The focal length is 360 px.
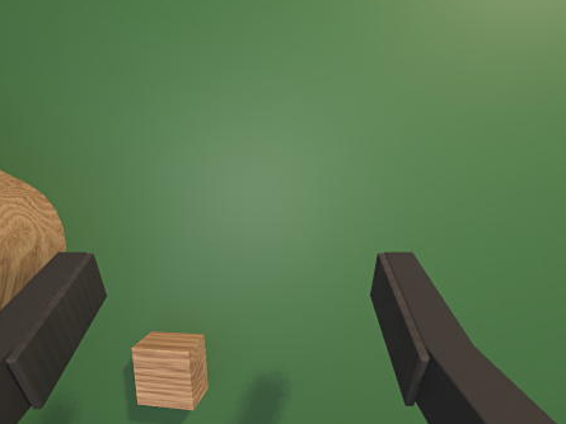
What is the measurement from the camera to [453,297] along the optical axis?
0.468 feet

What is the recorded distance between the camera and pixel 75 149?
0.169 m

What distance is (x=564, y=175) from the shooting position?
129mm

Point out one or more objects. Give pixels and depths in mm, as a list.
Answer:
- block (171, 370): 155 mm

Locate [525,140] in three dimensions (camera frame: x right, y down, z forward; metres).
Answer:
(0.088, -0.026, 0.129)

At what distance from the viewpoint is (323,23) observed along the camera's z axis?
0.453 feet

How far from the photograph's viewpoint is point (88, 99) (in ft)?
0.539

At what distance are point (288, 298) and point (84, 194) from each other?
10.9cm

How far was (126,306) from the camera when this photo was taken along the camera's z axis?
176 millimetres

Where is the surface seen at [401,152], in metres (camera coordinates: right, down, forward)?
(0.046, -0.023, 0.139)

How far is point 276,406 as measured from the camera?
166 millimetres

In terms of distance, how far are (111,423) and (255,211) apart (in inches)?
5.47

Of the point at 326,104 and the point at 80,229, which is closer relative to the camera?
the point at 326,104

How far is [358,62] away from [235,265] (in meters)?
0.099

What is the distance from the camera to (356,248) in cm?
14.8
